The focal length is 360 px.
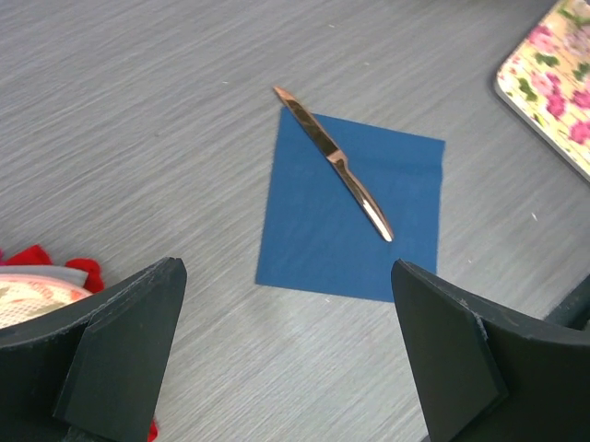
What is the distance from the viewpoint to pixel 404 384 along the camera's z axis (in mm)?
378

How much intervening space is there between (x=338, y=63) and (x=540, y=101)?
276mm

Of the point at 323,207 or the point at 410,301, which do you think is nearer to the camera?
the point at 410,301

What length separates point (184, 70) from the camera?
0.400 meters

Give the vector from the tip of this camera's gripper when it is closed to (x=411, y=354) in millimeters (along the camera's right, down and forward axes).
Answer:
(44, 28, -22)

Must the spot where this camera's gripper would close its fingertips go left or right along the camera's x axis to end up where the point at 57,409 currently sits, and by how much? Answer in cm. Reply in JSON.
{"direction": "left", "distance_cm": 4.3}

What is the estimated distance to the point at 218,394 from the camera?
34.6cm

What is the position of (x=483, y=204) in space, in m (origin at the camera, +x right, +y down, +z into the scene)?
(0.227, -0.022, 0.435)

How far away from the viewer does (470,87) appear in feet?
1.520

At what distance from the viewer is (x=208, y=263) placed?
0.366m

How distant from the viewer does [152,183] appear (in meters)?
0.371

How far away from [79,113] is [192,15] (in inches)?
6.68

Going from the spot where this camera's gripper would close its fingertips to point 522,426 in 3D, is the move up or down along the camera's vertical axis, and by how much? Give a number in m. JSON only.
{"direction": "down", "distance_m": 0.022}

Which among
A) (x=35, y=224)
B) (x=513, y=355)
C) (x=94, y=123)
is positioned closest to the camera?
(x=513, y=355)

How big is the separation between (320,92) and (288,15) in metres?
0.107

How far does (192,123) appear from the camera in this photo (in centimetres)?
39.0

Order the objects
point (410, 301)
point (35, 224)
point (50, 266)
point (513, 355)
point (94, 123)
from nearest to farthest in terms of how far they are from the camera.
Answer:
point (513, 355), point (410, 301), point (50, 266), point (35, 224), point (94, 123)

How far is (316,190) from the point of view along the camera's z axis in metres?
0.400

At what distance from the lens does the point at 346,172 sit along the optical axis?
0.406m

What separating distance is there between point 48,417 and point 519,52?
0.596m

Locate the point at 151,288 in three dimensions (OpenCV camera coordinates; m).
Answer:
(-0.046, 0.021, 0.115)

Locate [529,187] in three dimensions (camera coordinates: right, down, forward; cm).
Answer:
(29.4, -4.5, 45.1)

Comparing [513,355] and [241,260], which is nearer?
[513,355]

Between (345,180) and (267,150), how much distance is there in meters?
0.092

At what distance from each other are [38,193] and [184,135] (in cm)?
15.2

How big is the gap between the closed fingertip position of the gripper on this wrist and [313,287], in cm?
23.6

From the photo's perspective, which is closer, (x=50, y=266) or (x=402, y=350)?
(x=50, y=266)
